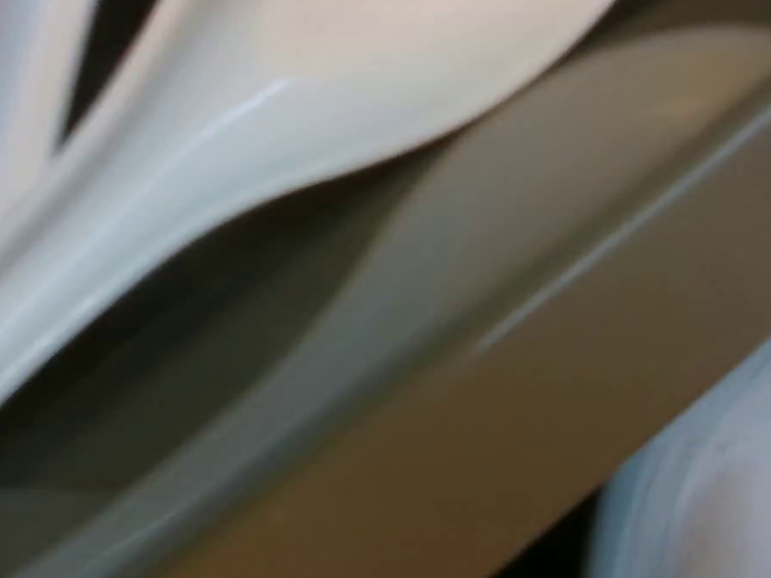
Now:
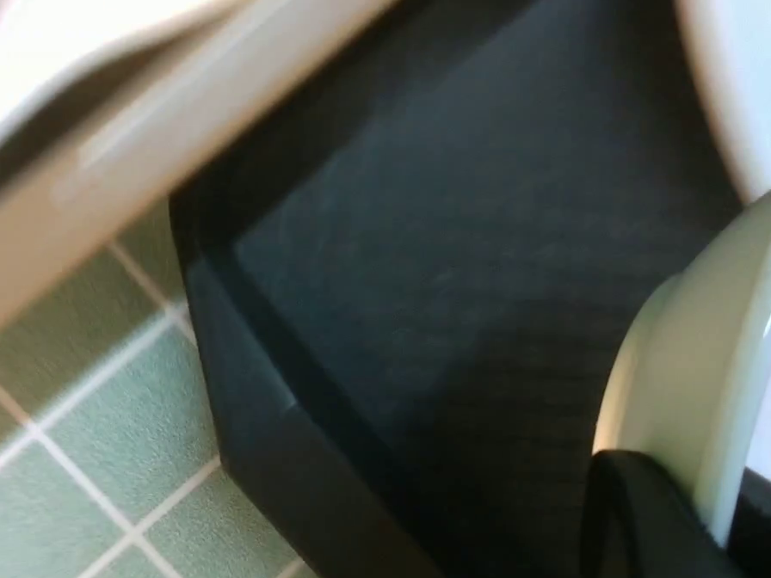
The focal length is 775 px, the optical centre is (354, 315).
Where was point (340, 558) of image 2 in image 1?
out of view
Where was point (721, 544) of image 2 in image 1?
on the gripper
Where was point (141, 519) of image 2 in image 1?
out of view
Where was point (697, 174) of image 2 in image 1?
out of view
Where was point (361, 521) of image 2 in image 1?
out of view
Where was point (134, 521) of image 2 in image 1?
out of view
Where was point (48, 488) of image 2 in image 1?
out of view
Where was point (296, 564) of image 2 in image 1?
out of view
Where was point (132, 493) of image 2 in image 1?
out of view
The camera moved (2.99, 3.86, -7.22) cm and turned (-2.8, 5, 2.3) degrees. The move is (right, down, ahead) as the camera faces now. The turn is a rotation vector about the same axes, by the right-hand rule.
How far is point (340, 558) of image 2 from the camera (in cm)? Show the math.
Match in image 1: out of view, so can't triangulate
Depth by eye ≈ 20.4 cm
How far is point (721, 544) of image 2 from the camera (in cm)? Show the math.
Match in image 1: it moves with the camera, so can't triangulate
Depth by eye ≈ 9.3 cm
